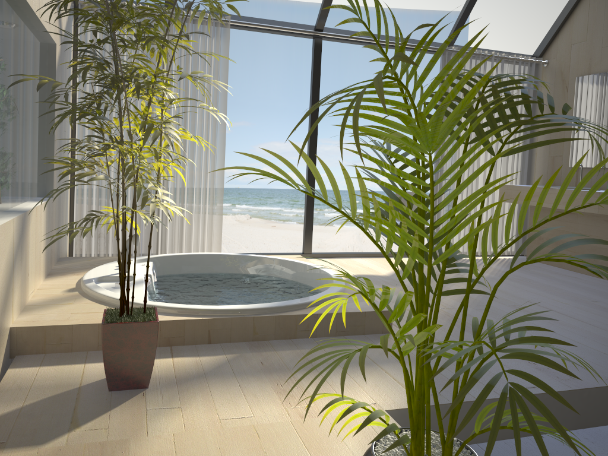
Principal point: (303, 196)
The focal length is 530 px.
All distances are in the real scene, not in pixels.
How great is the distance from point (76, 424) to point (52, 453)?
171 mm

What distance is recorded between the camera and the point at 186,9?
4484 millimetres

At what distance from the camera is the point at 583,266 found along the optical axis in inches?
38.2

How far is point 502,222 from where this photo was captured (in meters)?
5.47

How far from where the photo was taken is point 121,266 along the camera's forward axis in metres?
2.06

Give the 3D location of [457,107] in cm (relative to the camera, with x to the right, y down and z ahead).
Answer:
(29, -17, 101)

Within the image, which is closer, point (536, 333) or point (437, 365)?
point (437, 365)

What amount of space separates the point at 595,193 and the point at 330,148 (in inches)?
449

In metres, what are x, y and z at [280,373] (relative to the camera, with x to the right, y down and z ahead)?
(-0.10, 0.74, 2.20)

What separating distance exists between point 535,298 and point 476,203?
10.3 feet

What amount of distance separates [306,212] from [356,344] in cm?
385

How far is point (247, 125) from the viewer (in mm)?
15021

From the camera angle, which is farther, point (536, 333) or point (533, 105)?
point (533, 105)

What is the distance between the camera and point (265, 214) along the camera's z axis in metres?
15.3

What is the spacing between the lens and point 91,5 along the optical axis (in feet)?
7.14

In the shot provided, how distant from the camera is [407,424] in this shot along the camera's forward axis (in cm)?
194

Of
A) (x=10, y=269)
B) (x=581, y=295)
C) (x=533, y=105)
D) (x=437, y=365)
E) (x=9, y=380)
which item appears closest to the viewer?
(x=437, y=365)

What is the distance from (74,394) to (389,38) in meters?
4.21

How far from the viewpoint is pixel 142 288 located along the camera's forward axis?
3.00 m

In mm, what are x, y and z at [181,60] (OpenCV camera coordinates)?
(-1017, -1130, 4381)

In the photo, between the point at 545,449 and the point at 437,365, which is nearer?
the point at 545,449

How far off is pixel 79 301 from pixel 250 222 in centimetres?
1257

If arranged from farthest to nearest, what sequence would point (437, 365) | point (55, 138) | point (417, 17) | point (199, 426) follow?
1. point (417, 17)
2. point (55, 138)
3. point (199, 426)
4. point (437, 365)
